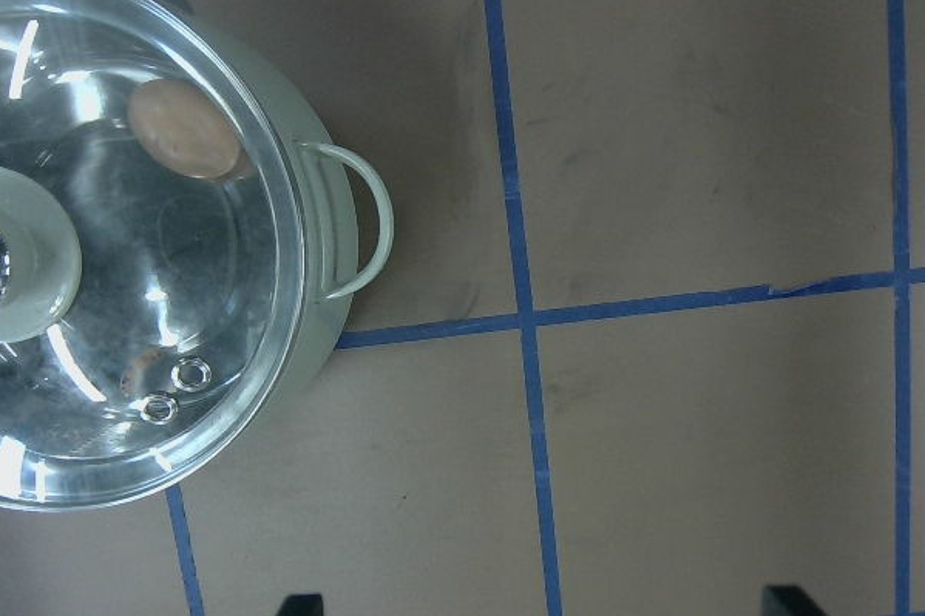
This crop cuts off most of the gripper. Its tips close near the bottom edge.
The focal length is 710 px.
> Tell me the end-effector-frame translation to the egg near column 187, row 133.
165 millimeters to the left, then 146 millimeters up, then 221 millimeters forward
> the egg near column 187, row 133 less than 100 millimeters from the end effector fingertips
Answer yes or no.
No
